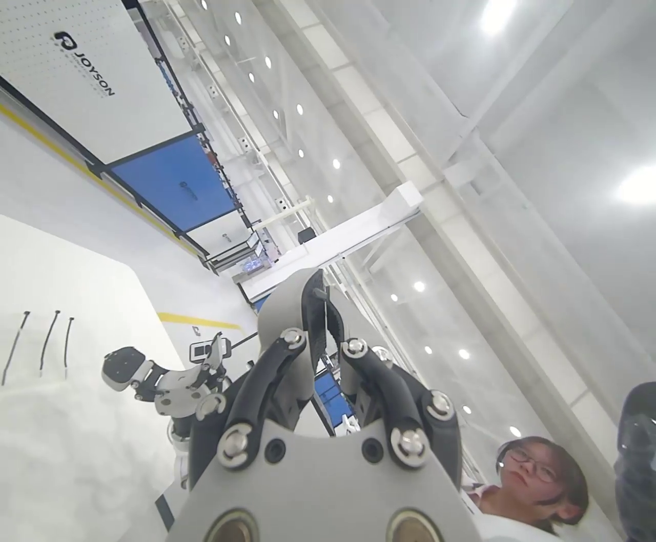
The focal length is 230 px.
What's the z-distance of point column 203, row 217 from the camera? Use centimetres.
Somewhere near 280.5 centimetres.
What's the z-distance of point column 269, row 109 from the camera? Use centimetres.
Somewhere near 441.8 centimetres.
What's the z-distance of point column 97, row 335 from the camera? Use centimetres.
Somewhere near 46.2 centimetres.
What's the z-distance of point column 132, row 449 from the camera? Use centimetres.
Somewhere near 40.8 centimetres.
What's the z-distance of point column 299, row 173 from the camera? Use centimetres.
Somewhere near 462.9 centimetres.
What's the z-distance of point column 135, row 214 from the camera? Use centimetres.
Somewhere near 215.8 centimetres.
